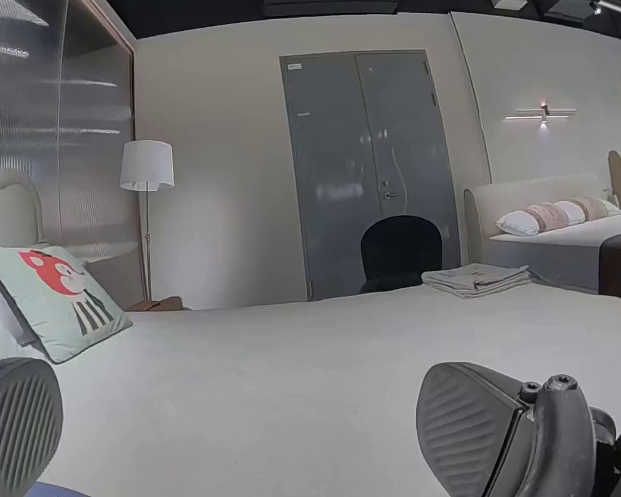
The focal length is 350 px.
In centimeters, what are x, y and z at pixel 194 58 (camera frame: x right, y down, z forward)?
(-101.6, -172.7, 275.2)

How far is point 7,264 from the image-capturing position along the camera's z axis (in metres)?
0.730

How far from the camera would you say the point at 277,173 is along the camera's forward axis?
2.884m

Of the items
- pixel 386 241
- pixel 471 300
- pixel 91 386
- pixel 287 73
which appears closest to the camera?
pixel 91 386

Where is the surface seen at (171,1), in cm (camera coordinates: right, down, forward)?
(-130.6, -246.1, 270.6)

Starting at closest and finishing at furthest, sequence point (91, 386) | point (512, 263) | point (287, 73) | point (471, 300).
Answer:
point (91, 386) → point (471, 300) → point (512, 263) → point (287, 73)

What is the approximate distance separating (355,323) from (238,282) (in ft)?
6.615

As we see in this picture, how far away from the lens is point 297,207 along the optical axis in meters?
2.922

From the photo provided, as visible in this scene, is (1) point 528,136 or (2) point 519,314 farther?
(1) point 528,136

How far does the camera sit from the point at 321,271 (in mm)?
2996

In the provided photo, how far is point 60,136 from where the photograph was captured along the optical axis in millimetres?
1560

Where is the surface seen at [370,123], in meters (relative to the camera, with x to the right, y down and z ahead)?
(0.560, -1.081, 2.966)

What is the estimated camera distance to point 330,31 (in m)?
2.870

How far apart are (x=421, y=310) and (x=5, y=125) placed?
1810 mm

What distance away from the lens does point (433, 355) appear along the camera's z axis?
2.327 feet

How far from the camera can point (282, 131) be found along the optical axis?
2870 mm

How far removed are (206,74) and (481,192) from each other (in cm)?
267.9

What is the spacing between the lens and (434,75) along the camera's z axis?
3.004 meters

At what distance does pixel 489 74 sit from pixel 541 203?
1.379 meters

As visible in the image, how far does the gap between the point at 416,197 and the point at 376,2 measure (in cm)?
187.7

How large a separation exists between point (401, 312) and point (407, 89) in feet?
8.511

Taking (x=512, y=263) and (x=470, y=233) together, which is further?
(x=470, y=233)
